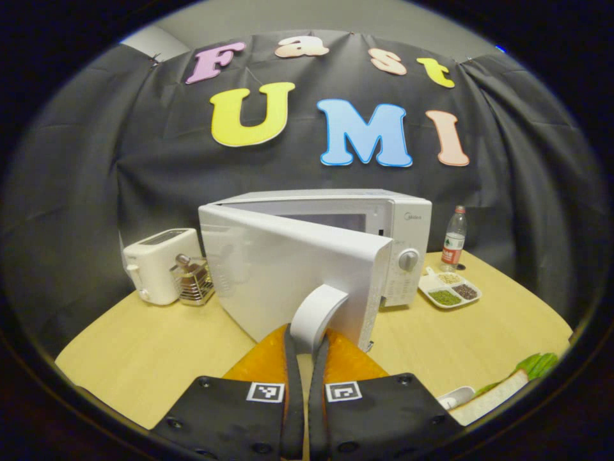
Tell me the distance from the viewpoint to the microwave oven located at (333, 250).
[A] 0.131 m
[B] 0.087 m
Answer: [A]
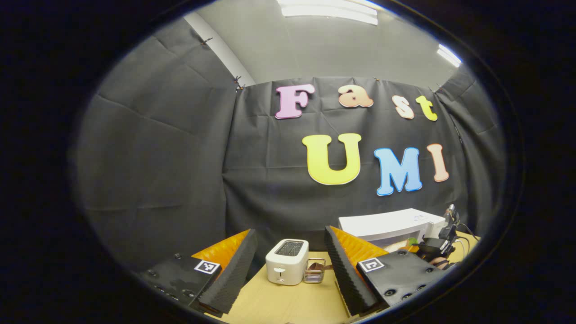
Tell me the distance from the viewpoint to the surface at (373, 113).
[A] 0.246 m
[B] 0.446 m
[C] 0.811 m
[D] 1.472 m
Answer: [C]
